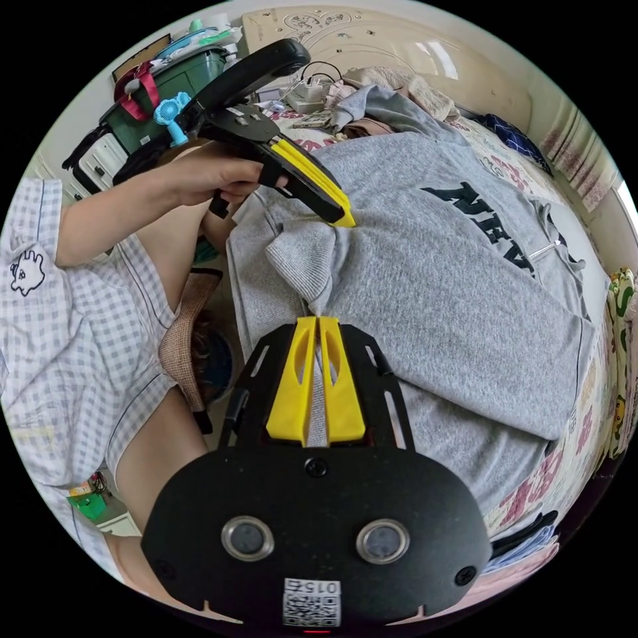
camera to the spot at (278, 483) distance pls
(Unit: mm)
around 40 mm

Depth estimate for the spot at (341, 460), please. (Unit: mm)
around 46 mm

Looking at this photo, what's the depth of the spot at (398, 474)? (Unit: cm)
around 4.1 cm

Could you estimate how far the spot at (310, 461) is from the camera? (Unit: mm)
around 46 mm

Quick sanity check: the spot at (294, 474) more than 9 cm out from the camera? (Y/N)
N

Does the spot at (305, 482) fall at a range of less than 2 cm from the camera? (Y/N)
N

